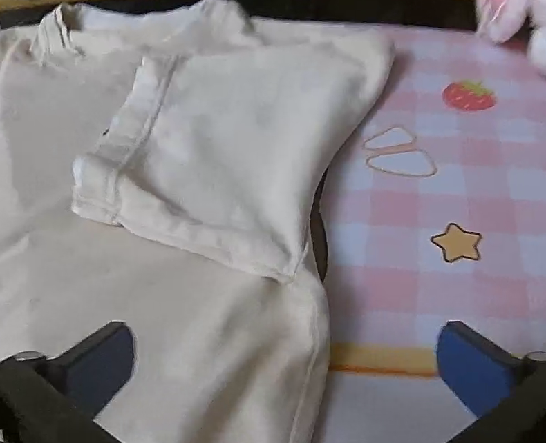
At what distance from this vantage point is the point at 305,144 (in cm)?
29.5

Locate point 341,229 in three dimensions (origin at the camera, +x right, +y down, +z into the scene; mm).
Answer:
(34, 4, 253)

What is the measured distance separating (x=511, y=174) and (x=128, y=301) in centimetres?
21.3

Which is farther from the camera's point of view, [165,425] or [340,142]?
[340,142]

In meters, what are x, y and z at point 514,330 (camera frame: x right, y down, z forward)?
(0.103, 0.047, 0.201)

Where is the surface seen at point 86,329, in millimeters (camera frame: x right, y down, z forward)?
(-83, 48, 217)

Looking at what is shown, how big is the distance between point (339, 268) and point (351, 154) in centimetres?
8.3

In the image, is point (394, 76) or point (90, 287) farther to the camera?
point (394, 76)

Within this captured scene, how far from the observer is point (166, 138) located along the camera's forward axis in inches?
12.38

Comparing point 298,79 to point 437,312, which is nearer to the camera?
point 437,312

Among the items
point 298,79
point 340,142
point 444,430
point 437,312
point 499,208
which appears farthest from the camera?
point 298,79

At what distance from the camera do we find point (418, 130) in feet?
1.00

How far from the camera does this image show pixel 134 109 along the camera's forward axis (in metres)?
0.34

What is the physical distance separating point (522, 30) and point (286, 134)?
208 millimetres

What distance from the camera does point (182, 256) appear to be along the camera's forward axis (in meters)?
0.25

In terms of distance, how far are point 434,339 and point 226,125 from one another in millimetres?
185

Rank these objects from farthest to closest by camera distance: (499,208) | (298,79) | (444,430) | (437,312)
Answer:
(298,79) > (499,208) > (437,312) > (444,430)

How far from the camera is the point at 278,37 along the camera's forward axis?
40.4cm

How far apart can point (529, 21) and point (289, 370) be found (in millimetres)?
306

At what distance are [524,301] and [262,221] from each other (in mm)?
130

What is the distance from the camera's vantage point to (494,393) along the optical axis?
0.10 metres

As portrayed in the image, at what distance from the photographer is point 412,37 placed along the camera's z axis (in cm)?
39.3

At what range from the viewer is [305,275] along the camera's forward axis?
22.1cm
